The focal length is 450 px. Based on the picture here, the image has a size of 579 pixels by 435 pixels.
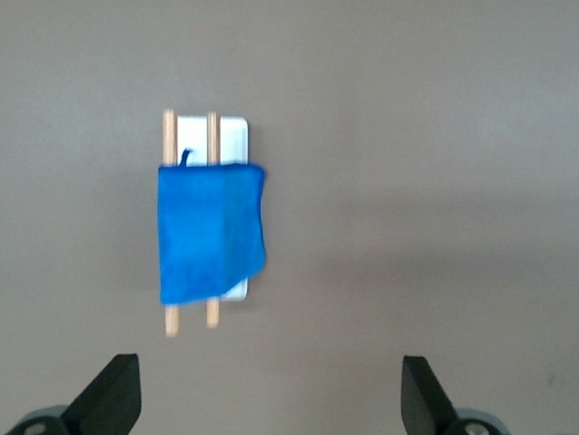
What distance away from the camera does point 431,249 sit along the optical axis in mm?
617

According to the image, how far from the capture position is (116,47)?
58.0cm

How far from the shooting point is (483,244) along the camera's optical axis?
61.7cm

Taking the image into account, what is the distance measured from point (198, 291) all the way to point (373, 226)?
255 millimetres

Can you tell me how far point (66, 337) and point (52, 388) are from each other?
0.258 feet

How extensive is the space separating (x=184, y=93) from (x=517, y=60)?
1.468ft

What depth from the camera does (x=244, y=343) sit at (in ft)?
2.07

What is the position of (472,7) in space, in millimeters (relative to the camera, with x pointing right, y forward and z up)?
(242, 578, 277)

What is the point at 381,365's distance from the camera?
0.64 metres

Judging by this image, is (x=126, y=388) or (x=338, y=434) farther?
(x=338, y=434)

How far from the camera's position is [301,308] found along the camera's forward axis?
0.63m

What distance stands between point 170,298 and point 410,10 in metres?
0.47

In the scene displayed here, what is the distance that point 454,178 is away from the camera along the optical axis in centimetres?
60.5

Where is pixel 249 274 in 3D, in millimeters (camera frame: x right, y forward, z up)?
(-51, 575, -73)

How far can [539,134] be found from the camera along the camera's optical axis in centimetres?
59.9

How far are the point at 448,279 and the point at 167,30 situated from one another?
0.51 m

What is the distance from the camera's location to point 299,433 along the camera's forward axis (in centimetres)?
64.9

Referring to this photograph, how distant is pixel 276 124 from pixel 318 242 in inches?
6.64

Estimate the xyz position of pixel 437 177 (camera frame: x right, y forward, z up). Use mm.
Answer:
(202, 605, 54)

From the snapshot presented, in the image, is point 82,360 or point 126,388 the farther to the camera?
point 82,360
